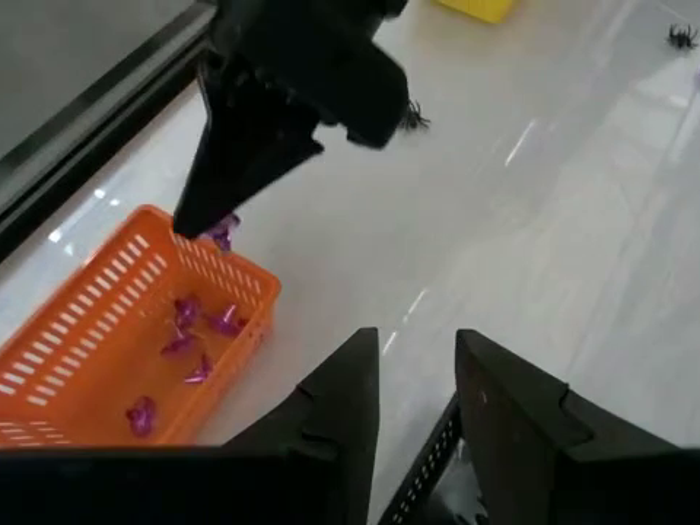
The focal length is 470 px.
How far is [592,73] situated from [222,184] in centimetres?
36.9

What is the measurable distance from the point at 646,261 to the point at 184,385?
1.094ft

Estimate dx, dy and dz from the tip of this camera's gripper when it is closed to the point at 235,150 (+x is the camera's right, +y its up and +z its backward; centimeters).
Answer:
(-6.7, 7.0, -10.4)

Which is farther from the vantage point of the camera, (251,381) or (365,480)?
(251,381)

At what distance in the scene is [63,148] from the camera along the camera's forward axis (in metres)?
0.388

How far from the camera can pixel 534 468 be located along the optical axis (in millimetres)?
64

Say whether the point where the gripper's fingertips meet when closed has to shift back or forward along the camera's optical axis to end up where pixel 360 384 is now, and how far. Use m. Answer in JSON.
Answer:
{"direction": "back", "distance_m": 0.032}

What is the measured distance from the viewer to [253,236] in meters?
0.361

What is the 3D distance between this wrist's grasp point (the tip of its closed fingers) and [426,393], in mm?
206

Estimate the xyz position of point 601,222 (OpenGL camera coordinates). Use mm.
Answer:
(192, 31, -348)

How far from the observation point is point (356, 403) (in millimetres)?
70

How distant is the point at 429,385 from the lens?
0.303 m

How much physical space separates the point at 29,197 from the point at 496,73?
398 mm

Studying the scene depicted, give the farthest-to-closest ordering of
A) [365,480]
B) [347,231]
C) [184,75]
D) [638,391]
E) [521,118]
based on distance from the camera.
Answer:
[184,75]
[521,118]
[347,231]
[638,391]
[365,480]

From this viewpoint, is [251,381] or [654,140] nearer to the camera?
[251,381]

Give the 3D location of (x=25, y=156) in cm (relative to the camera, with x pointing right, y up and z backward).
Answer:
(-101.9, 33.3, -153.6)

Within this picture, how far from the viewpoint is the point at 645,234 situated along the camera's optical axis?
0.342 metres

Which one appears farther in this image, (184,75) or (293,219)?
(184,75)

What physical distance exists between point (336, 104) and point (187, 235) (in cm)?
11.3

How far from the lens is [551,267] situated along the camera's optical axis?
33.5 cm

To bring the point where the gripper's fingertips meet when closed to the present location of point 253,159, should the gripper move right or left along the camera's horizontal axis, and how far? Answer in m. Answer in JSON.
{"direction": "left", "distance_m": 0.059}

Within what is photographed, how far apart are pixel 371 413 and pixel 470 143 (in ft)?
1.129

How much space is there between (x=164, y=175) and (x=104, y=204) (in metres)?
0.051

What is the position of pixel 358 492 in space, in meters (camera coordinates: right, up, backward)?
(0.001, -0.035, -0.072)

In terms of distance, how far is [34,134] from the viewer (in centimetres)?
158.0

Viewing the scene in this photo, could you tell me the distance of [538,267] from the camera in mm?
335

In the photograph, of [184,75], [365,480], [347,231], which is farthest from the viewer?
[184,75]
